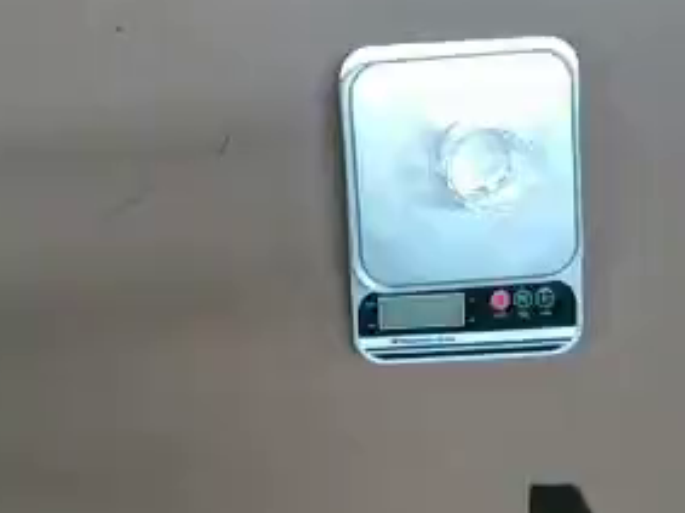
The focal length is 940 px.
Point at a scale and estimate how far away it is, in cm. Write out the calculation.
Location: (458, 129)
Opposite edges: (456, 41), (473, 360)
Span in pixels = √((473 − 456)² + (360 − 41)²) = 319 px
Physical span ≈ 20.3 cm
Depth = focal length × physical span ÷ span in pixels = 940 × 20.3 ÷ 319 = 59.8 cm
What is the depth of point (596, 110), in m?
0.59
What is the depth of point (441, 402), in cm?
62.2
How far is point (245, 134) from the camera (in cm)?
60.0
